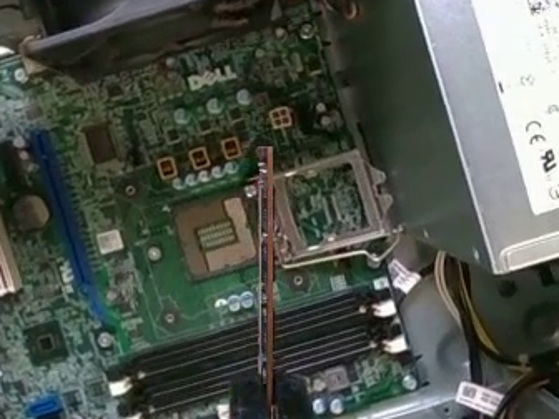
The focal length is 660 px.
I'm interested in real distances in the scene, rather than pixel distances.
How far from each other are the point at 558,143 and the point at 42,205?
0.838 ft

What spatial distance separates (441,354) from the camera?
1.284 feet

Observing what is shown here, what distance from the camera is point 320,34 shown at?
36.6 cm

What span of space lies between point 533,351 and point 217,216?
0.197 metres

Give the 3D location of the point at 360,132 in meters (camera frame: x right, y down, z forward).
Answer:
(0.044, -0.043, 0.369)

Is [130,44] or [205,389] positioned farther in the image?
[205,389]

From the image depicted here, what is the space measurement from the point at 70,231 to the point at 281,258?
11.6 cm

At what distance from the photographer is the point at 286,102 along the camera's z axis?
0.361 meters

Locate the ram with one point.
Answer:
(265, 268)

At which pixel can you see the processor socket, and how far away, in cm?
(220, 231), 36.4 cm

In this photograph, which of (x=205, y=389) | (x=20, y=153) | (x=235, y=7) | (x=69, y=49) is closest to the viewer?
(x=69, y=49)

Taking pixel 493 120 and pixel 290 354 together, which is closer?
pixel 493 120

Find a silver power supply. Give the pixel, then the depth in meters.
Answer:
[553,103], 0.227 meters

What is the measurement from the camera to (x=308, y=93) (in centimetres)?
36.1

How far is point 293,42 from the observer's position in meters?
0.359

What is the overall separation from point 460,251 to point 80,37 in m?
0.163

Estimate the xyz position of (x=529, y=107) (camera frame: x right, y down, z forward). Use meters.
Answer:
(0.083, -0.034, 0.227)

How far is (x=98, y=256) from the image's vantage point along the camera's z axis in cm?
36.1

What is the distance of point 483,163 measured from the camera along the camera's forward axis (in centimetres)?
22.8

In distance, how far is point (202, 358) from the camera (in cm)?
36.6
